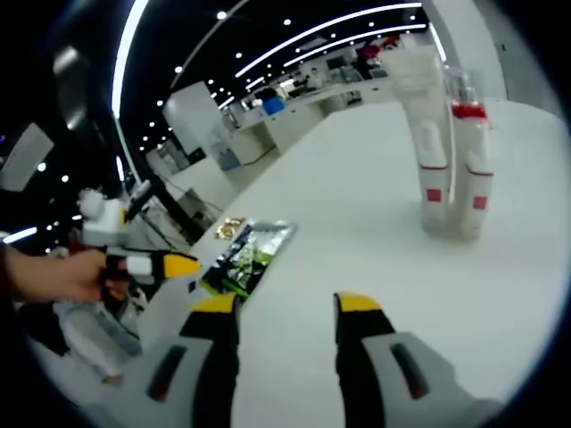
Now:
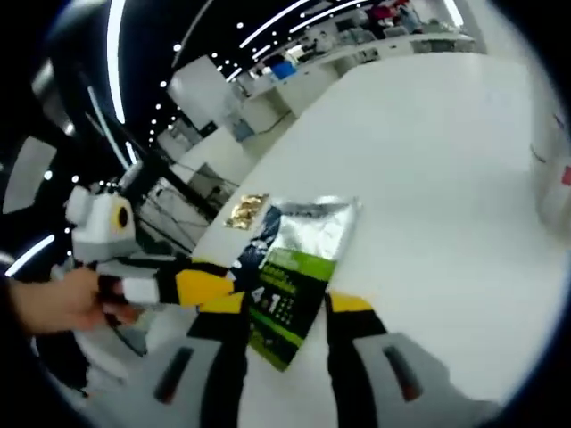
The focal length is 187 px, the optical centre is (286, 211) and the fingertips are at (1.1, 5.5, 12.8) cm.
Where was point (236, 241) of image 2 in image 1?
[222, 247]
